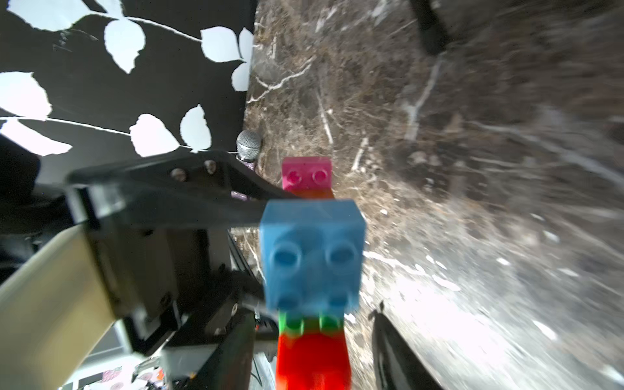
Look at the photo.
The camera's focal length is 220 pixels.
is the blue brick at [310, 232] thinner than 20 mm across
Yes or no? no
